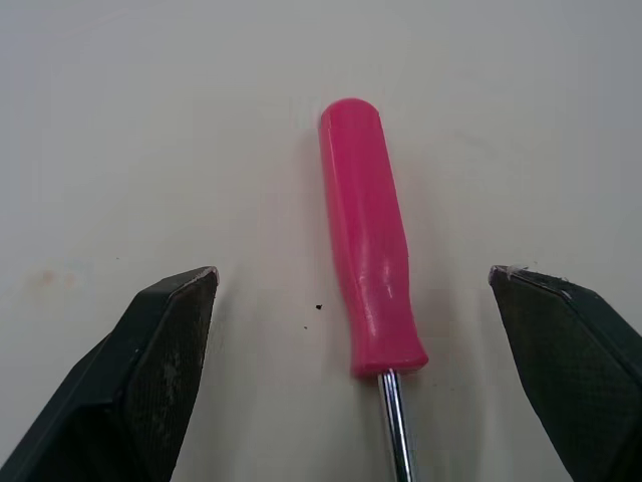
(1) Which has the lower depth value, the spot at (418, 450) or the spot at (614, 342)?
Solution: It looks like the spot at (614, 342) is nearer.
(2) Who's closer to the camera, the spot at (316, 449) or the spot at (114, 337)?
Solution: The spot at (114, 337) is closer.
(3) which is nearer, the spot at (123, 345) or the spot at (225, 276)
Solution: Looks like the spot at (123, 345).
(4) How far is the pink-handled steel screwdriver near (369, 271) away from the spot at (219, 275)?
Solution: Straight line: 4.4 cm.
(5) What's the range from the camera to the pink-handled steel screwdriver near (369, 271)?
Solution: 10.5 cm or so.
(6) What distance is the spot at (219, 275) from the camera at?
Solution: That's 11.6 cm.
